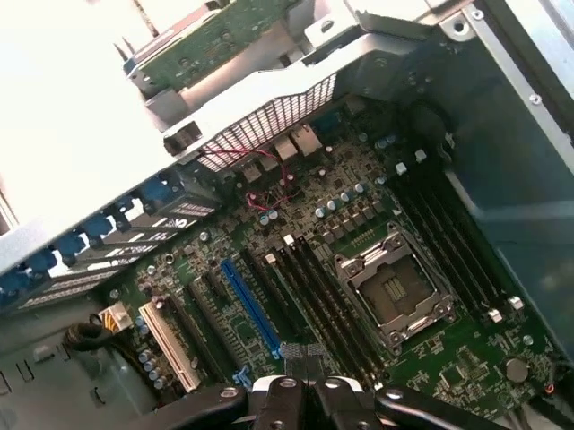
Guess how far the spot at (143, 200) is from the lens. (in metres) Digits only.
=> 0.215
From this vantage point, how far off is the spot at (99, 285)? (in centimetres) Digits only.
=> 32.0
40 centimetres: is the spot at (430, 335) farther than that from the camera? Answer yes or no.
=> no
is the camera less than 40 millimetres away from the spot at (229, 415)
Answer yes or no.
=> no
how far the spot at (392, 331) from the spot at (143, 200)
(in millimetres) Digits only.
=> 229
